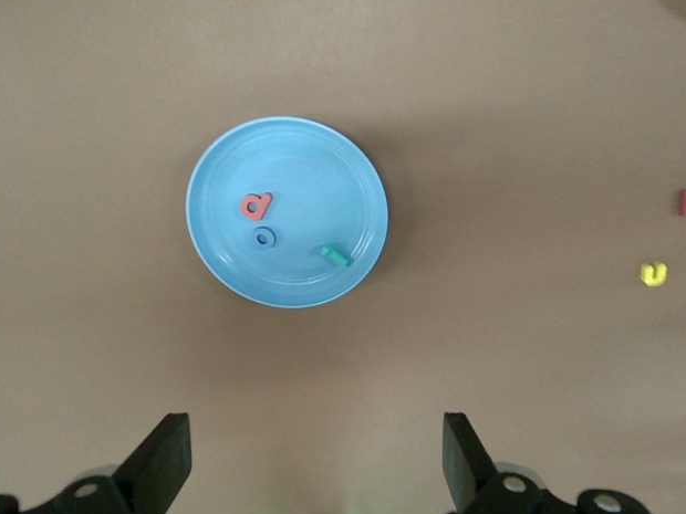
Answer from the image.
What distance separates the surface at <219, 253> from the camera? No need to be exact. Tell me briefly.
Looks like 444 mm.
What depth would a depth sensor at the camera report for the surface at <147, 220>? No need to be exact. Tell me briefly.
It's roughly 446 mm from the lens.
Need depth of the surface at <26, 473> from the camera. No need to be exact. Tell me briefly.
About 577 mm.
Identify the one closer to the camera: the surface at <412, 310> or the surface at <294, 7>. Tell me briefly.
The surface at <294, 7> is nearer the lens.
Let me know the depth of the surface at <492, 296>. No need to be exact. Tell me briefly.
Roughly 488 mm.
